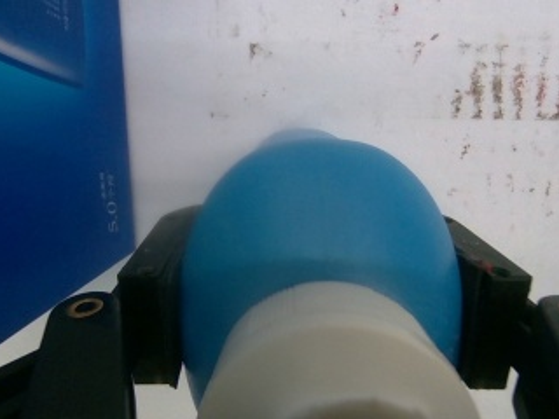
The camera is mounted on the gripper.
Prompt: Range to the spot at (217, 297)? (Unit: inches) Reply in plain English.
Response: Measured from the camera, the spot at (217, 297) is 2.9 inches away.

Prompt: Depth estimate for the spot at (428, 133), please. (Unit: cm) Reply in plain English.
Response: In this image, the depth of the spot at (428, 133) is roughly 21.3 centimeters.

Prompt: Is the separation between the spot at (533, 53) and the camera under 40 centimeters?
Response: Yes.

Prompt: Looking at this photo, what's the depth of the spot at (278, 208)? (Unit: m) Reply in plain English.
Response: The spot at (278, 208) has a depth from the camera of 0.074 meters.

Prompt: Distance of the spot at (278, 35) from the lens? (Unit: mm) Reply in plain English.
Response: The spot at (278, 35) appears at a camera distance of 202 millimeters.

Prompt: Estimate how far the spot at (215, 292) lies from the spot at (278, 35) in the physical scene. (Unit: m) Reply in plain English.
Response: The spot at (278, 35) and the spot at (215, 292) sit about 0.169 meters from each other.

